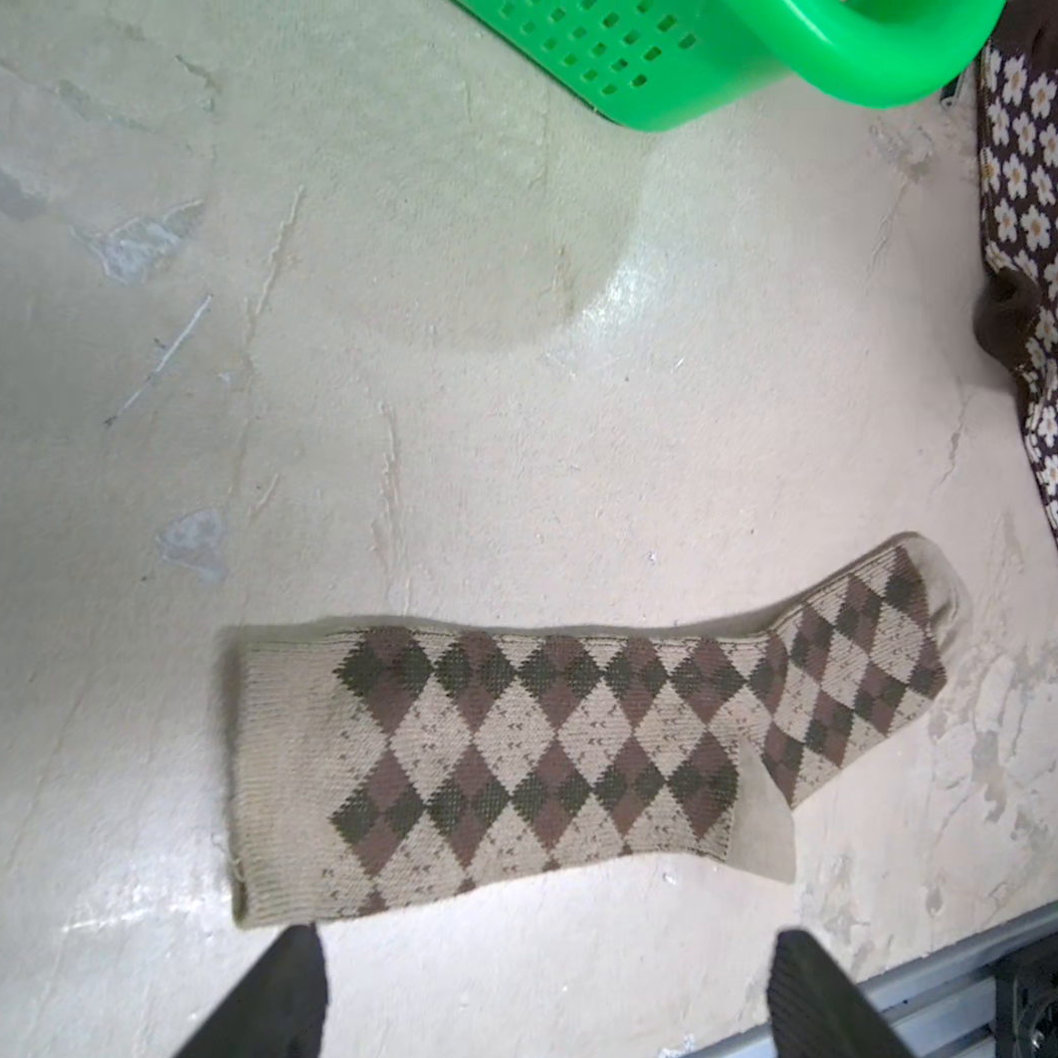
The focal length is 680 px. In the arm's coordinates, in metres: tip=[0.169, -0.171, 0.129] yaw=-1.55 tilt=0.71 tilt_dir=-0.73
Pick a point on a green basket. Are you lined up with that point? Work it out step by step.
Green basket: pixel (654, 58)
Spot straight below the gripper: (367, 783)
Error right in the picture ≈ 0.068 m
Error up in the picture ≈ 0.192 m
Picture right, in the arm's axes = (cos(yaw), sin(yaw)) = (cos(-1.55), sin(-1.55)) = (0.021, -1.000)
Picture up, in the arm's axes = (-sin(yaw), cos(yaw)) = (1.000, 0.021)
Move = error right * picture right + error up * picture up = 0.068 * (0.021, -1.000) + 0.192 * (1.000, 0.021) = (0.193, -0.064) m
Target = tip + move = (0.169, -0.171) + (0.193, -0.064) = (0.362, -0.235) m
Length of the move = sqrt(0.193^2 + (-0.064)^2) = 0.203 m
Lined up (within 0.02 m)? 0.203 >= 0.02, so no
